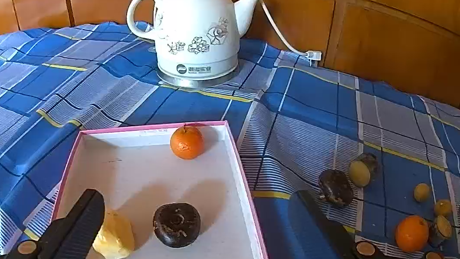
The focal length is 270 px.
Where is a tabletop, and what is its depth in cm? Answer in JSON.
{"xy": [306, 120], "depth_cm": 37.5}
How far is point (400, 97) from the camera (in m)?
0.429
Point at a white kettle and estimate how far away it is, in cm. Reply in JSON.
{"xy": [198, 33], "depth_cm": 39.9}
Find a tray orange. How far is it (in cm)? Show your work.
Pixel: (187, 142)
Edges: (169, 142), (204, 142)
Apparent size = 204 − 169 = 35 px
Physical size ≈ 4.0 cm
Depth = focal length × physical size ÷ apparent size = 270 × 4.0 ÷ 35 = 30.9 cm
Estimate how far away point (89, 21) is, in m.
0.754
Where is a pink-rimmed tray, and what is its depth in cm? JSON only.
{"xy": [248, 208], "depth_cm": 23.6}
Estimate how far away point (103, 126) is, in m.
0.373
